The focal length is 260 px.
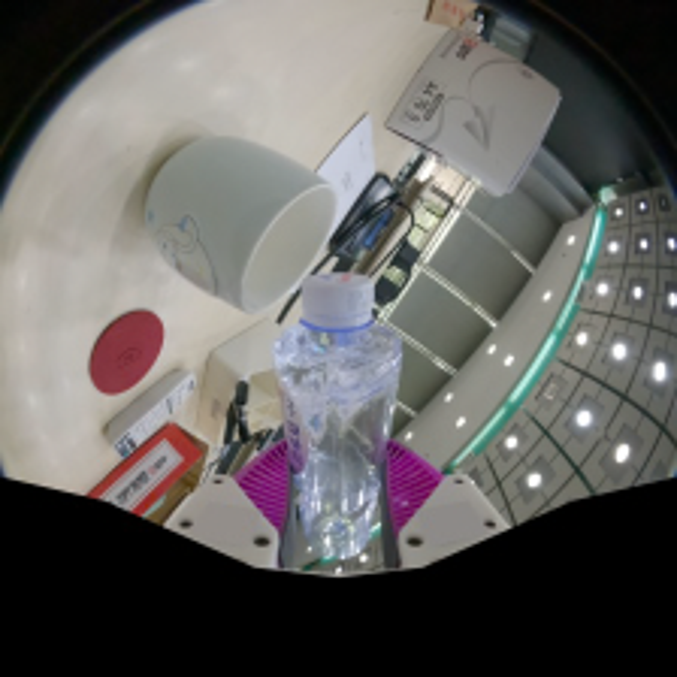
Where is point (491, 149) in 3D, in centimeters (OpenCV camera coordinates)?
(23.1, -28.7, 27.1)

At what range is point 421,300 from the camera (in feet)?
16.370

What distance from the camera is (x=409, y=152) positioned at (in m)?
0.537

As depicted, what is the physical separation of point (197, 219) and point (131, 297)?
11.3 cm

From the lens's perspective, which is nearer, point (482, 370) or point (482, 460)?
point (482, 460)

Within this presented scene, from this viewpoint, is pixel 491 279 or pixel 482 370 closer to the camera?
pixel 482 370

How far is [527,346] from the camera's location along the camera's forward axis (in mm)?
3127

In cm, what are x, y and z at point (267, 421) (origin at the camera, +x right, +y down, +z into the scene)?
(-16.2, 18.8, 55.4)

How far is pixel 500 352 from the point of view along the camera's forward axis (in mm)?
3846

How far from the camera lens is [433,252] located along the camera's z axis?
4.606m

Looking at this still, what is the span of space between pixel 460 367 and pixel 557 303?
2669 millimetres

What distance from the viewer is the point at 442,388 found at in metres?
5.332

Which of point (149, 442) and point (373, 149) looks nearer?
point (149, 442)

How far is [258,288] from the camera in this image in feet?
0.516

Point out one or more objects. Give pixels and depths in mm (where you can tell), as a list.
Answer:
- pale counter (122, 258): 123 mm
- dark curved perforated panel (590, 364)
- flat red disc (128, 352): 175 mm
- smooth white cylindrical cup (237, 213): 95 mm

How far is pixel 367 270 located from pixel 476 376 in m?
3.588

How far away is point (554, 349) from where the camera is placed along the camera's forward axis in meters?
2.542

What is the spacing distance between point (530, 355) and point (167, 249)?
3933mm
